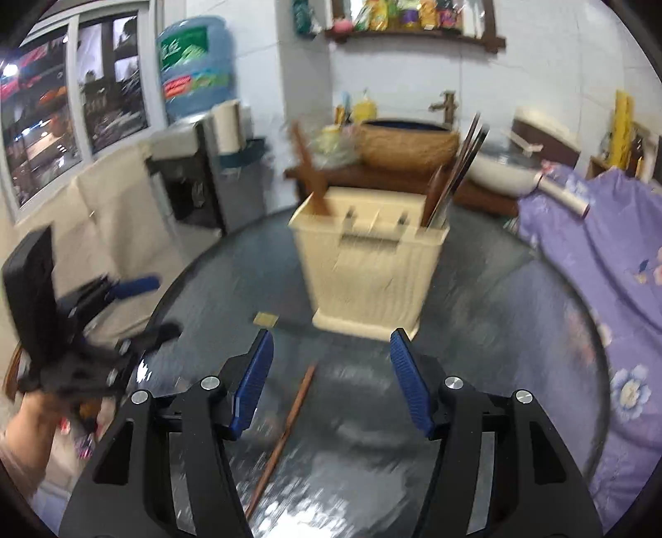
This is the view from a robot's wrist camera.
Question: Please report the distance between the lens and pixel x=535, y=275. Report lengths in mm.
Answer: 364

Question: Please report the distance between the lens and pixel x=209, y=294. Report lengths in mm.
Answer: 394

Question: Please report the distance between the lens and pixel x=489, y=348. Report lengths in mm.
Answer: 274

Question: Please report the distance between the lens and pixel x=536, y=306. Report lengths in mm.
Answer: 311

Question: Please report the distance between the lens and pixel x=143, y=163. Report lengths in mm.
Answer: 758

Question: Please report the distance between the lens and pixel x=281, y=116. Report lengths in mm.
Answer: 788

